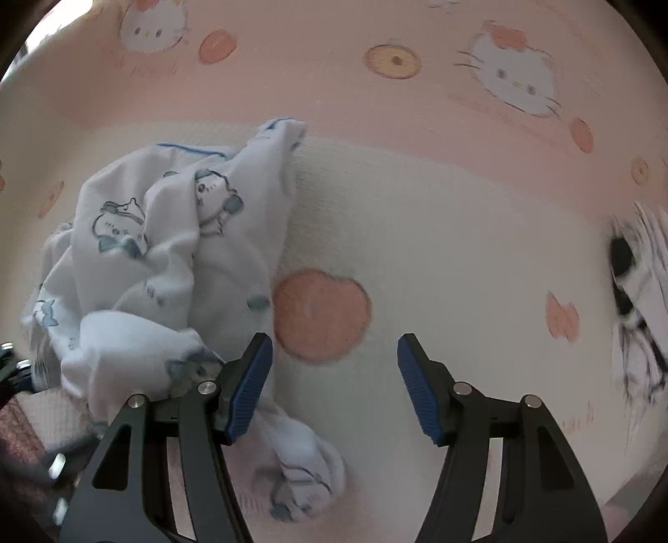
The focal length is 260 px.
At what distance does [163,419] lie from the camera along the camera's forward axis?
5.8 centimetres

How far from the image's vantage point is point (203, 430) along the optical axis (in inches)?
2.13

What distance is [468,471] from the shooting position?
0.134 feet

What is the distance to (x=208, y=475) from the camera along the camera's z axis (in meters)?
0.040

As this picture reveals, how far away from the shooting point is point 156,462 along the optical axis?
4.7 centimetres

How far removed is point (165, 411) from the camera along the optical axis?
0.201 ft

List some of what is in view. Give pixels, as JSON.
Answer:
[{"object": "garment", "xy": [159, 272]}]
